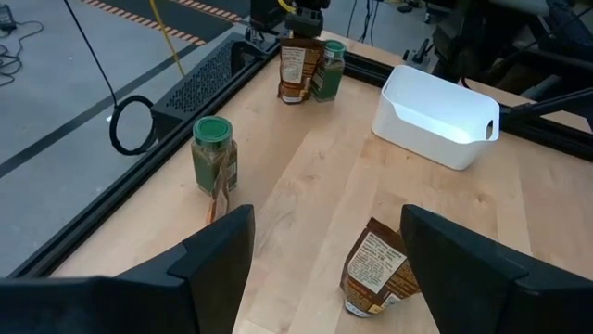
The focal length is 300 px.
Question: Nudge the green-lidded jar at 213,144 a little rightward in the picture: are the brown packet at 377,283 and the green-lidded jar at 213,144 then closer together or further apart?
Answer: closer together

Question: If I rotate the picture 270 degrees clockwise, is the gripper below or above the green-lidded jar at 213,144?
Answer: above

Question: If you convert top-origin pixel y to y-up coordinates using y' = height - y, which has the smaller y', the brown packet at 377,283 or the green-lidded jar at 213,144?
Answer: the brown packet

